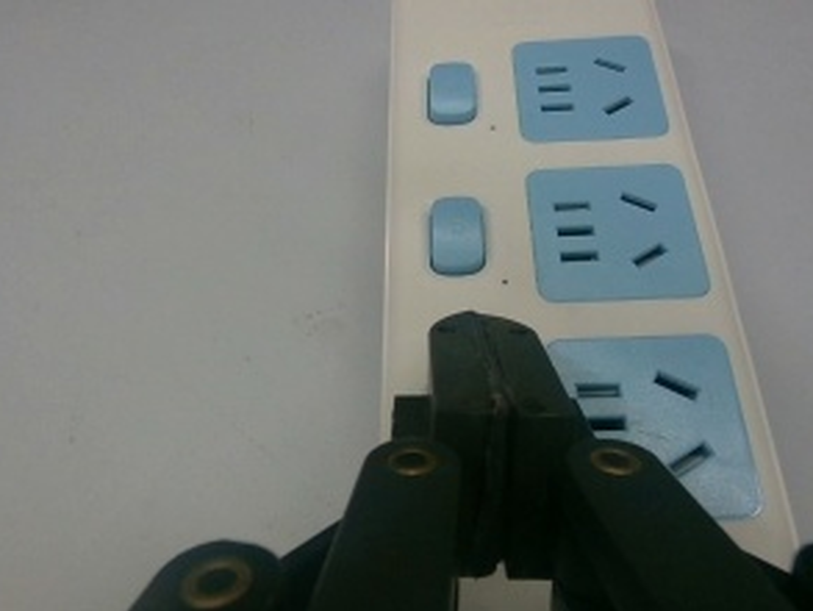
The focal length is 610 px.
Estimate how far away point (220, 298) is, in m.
0.162
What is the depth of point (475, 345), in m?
0.090
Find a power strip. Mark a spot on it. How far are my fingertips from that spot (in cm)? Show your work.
Where the fingertips would meet: pixel (471, 367), depth ≈ 11.2 cm
Power strip: pixel (611, 251), depth ≈ 12.4 cm
Ahead = object depth - fingertip depth = 12.4 - 11.2 = 1.2 cm
Right of the fingertips ≈ 3.0 cm
Down from the fingertips ≈ -2.3 cm
Distance = sqrt(ahead^2 + right^2 + down^2) = sqrt(1.2^2 + 3.0^2 + (-2.3)^2) = 4.0 cm
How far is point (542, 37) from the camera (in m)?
0.153
